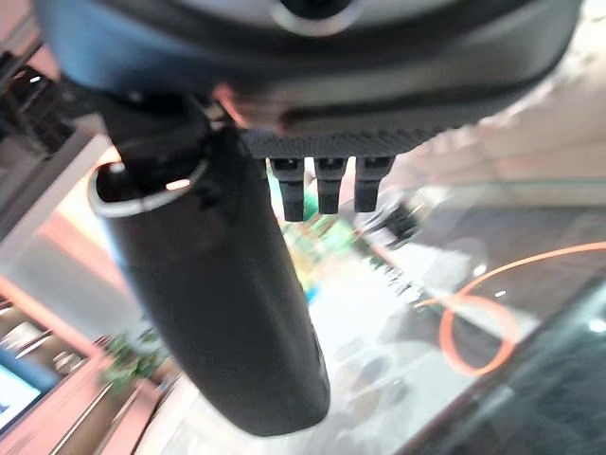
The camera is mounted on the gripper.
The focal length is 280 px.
the spot at (216,300) depth ... 6.5 cm
dist the spot at (561,269) to the spot at (216,300) ... 27.2 cm
the spot at (382,441) z-depth ... 24.5 cm
distance from camera to the spot at (561,269) ... 22.2 cm
the spot at (491,372) behind the spot at (587,412) (depth) ... 6.0 cm
spatial distance the spot at (197,302) to the spot at (382,441) ... 26.0 cm
